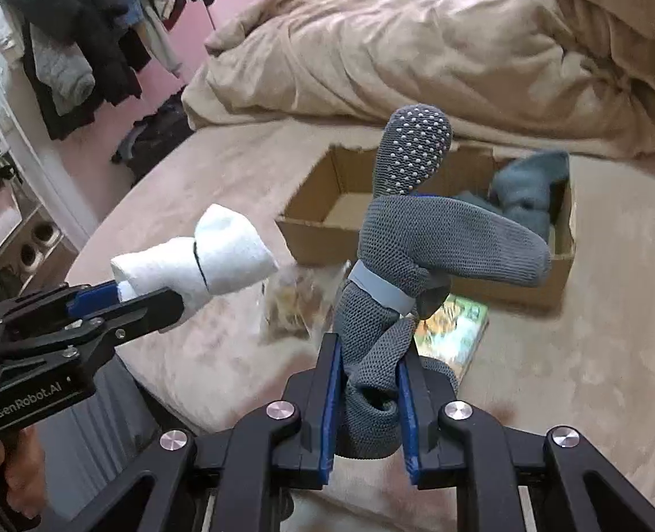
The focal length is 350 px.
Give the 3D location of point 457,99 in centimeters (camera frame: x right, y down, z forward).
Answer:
(17.2, -22.7, 41.9)

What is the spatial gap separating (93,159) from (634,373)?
2.029 metres

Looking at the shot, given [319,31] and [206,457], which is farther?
[319,31]

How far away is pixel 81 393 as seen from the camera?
0.109 m

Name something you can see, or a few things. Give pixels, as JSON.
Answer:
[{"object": "box", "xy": [508, 291]}]

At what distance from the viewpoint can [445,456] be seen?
0.222ft

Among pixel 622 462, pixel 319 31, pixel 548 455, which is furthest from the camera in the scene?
pixel 319 31

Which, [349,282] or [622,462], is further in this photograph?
[622,462]

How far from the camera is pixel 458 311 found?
25.3 centimetres

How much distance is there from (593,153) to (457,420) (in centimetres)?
47.3

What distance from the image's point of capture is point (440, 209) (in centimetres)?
11.0

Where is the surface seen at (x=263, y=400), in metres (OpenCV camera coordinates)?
(-0.059, 0.118, 0.294)

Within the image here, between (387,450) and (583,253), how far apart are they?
294 mm

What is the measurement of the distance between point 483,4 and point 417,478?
0.530m

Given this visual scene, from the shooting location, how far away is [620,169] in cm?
33.0

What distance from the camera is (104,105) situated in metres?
1.418

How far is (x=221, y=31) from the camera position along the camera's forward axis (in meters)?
0.686

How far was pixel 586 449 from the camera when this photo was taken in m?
0.055
